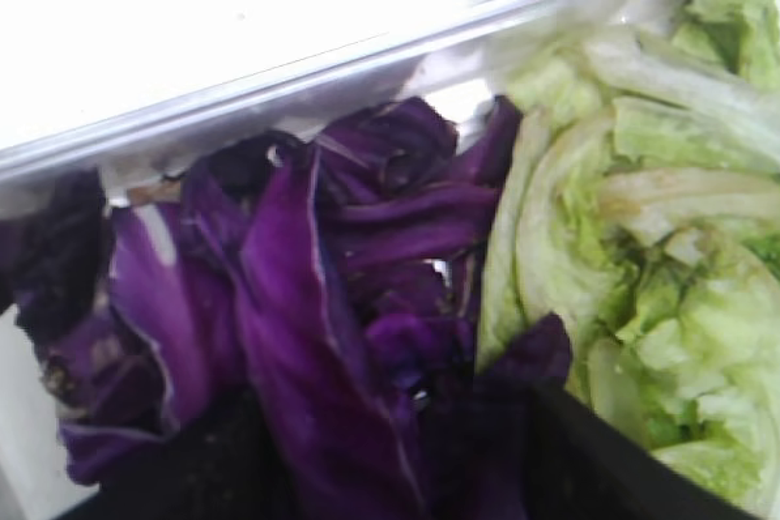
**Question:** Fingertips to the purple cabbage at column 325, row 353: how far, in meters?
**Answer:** roughly 0.02 meters

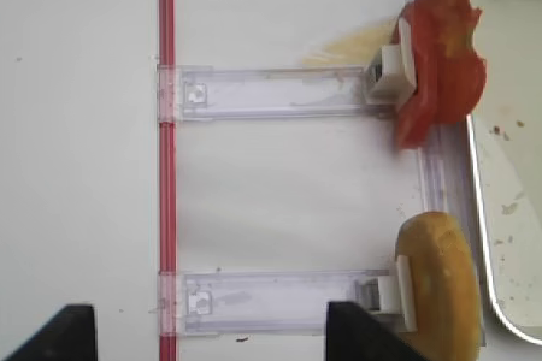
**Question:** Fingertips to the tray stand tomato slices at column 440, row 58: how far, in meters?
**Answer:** roughly 0.28 meters

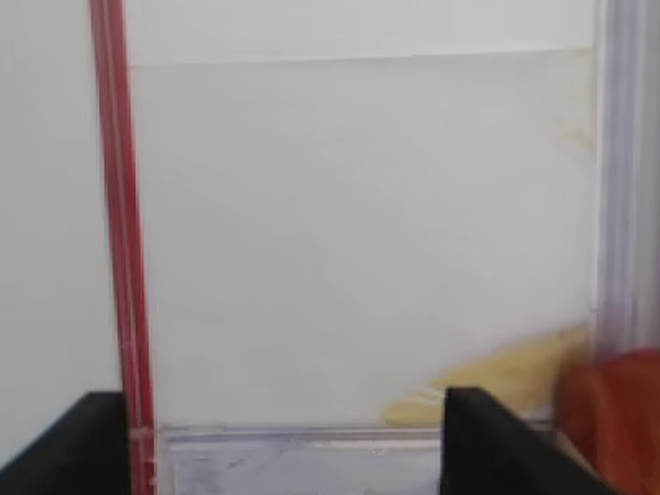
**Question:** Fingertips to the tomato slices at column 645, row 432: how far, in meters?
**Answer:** roughly 0.17 meters

